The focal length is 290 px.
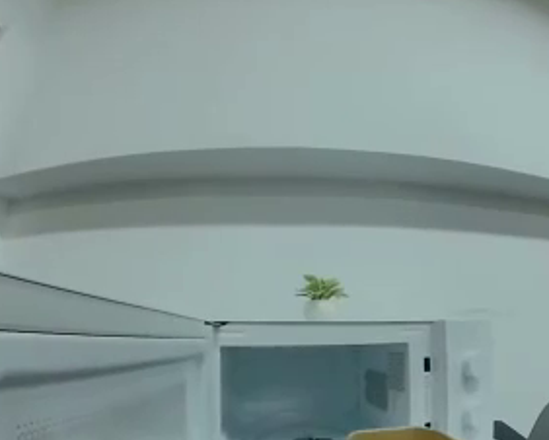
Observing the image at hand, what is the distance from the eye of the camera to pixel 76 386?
0.126m

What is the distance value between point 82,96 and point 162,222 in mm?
545

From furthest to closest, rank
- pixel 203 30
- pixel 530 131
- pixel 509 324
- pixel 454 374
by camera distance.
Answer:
pixel 203 30 → pixel 530 131 → pixel 509 324 → pixel 454 374

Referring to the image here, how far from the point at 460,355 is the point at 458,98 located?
0.886 meters

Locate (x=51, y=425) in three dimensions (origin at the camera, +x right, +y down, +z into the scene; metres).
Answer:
(-0.111, 0.089, 0.102)

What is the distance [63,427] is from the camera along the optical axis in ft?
0.355

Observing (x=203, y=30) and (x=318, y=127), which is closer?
(x=318, y=127)

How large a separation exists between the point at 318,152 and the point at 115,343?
2.421ft

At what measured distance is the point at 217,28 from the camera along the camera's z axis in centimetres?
103.7

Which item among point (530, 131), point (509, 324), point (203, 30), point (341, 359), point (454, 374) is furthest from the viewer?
point (203, 30)

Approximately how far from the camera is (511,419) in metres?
0.613

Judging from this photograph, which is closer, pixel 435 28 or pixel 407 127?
pixel 407 127

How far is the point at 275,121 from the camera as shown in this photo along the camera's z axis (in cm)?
83.6

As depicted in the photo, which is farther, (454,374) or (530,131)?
(530,131)

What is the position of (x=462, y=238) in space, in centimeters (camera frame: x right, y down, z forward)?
(61.4, 3.8, 85.7)

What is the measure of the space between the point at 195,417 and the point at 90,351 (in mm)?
205

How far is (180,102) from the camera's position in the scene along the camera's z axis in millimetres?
887

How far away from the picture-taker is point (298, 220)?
2.935 ft

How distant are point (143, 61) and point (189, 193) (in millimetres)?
515

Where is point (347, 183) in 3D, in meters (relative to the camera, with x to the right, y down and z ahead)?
(0.230, -0.120, 0.936)

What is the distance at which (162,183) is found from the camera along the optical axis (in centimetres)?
96.4

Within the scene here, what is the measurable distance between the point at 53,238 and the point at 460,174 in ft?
4.458

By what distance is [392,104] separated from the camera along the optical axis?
859 mm
